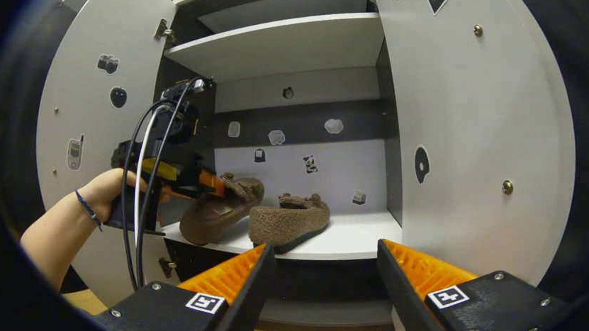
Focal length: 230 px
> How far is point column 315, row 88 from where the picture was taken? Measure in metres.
0.599 m from the camera.
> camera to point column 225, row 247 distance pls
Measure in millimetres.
About 385 mm from the camera.
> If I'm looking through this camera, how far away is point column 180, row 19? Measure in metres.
0.418 m or so.
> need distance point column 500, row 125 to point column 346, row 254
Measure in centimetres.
I'd say 31.5 cm.
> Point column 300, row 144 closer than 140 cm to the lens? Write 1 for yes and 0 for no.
1
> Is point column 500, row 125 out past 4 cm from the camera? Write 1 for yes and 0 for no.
1
